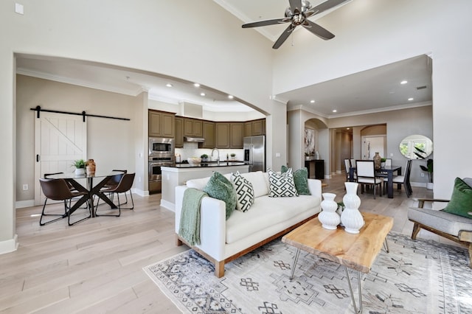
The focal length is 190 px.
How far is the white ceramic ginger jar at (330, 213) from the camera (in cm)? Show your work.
Edges: (324, 193), (331, 230)
Real size: about 38.8 cm
Size in pixels = sqrt((331 - 324)^2 + (230 - 193)^2) = 38 px
Depth = focal length * real size / size in pixels = 190 * 38.8 / 38 = 194.0 cm
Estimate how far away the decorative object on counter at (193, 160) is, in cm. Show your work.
Edges: (186, 160), (201, 160)
Real size: about 34.6 cm
Size in pixels = 201 - 186 = 15 px
Depth = focal length * real size / size in pixels = 190 * 34.6 / 15 = 438.3 cm
